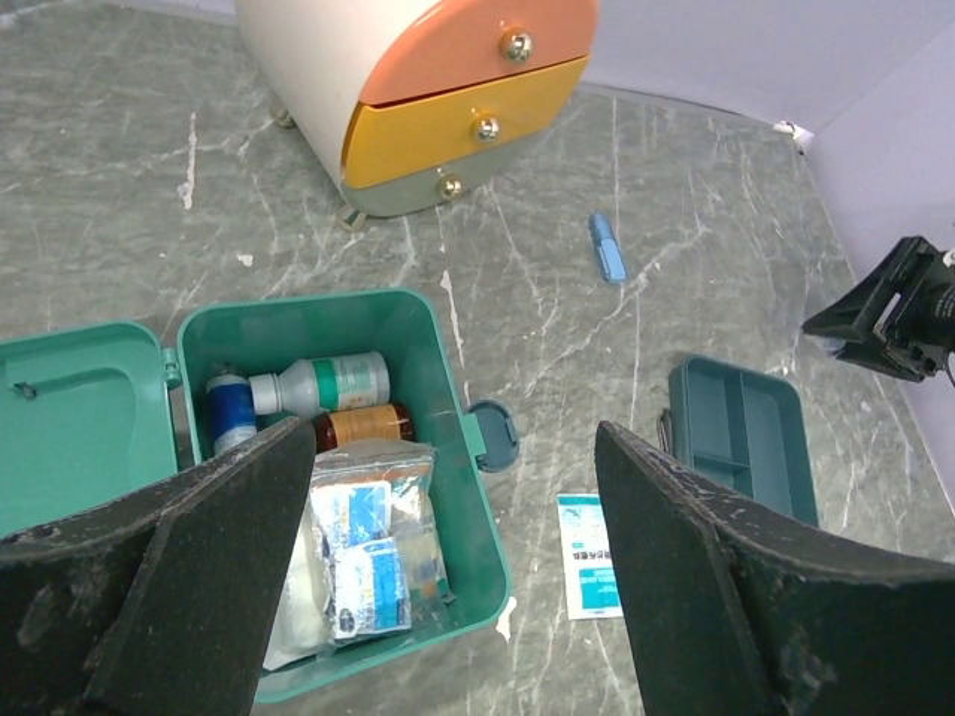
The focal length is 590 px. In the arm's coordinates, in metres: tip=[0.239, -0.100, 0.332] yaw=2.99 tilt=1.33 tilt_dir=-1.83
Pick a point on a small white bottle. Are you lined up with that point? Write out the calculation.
Small white bottle: at (317, 387)
Going straight down, the gripper lands at: (333, 550)
Gap right in the image: about -0.019 m
Gap up in the image: about 0.116 m
Image right, in the arm's axes = (cos(yaw), sin(yaw)) = (cos(2.99), sin(2.99)) = (-0.989, 0.151)
Image up, in the arm's axes = (-sin(yaw), cos(yaw)) = (-0.151, -0.989)
Move = gap right * image right + gap up * image up = -0.019 * (-0.989, 0.151) + 0.116 * (-0.151, -0.989) = (0.001, -0.118) m
Target = tip + move = (0.239, -0.100) + (0.001, -0.118) = (0.240, -0.218) m
Distance to move = sqrt(0.001^2 + (-0.118)^2) = 0.118 m
Lined up (within 0.02 m)? 0.118 >= 0.02, so no
